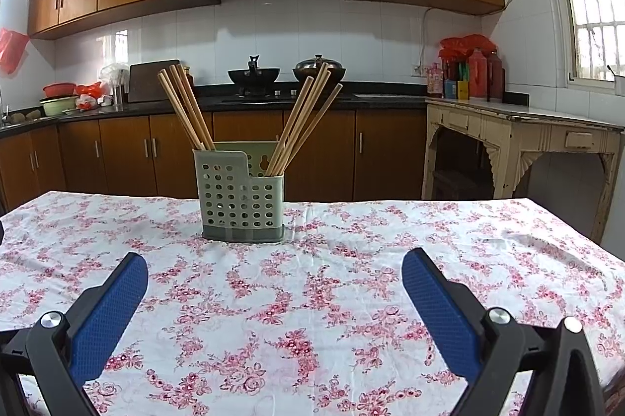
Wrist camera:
Input: Would a gripper entering from the left border of the photo reach the cutting board @ [145, 88] sooner than one entering from the right border?
Output: Yes
Input: Suppose the picture is shown in a mirror. Does the cutting board @ [145, 88] then appear on the right?
Output: Yes
